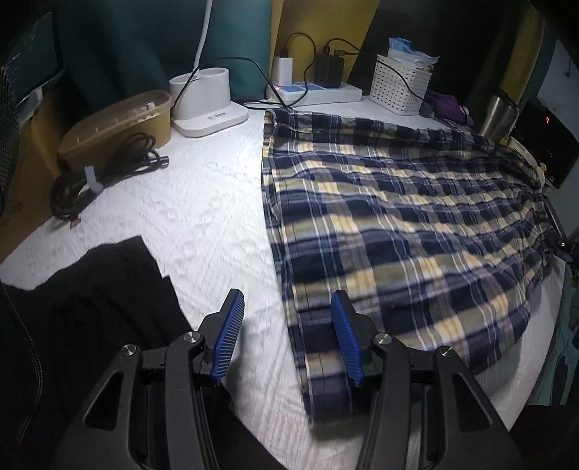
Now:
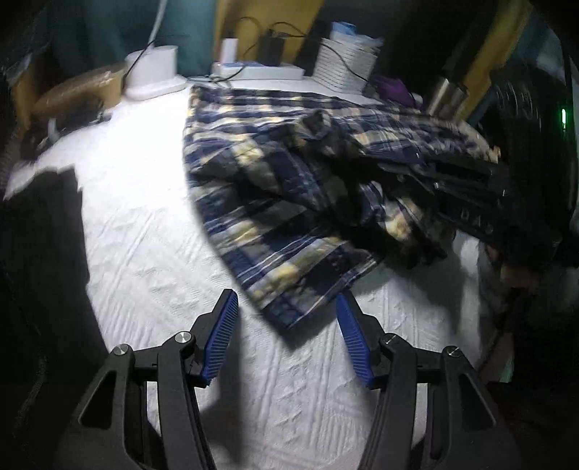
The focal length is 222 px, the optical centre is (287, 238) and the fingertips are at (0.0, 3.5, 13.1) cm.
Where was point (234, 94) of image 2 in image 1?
[313, 124]
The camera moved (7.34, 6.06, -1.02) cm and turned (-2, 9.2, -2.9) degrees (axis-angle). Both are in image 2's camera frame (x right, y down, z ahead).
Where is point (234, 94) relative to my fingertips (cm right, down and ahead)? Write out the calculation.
Same point in image 1: (313, 124)
Lens distortion: too large to triangulate
Depth by eye ≈ 23.3 cm
Right of the camera ≈ -6.8 cm
Down from the camera ≈ -18.3 cm
From the fingertips = (right, down, depth) - fingertips = (-6.8, -18.3, 23.3) - (0.0, 3.5, 13.1) = (-6.8, -21.8, 10.2) cm
Would the fingertips close on that exact spot? no
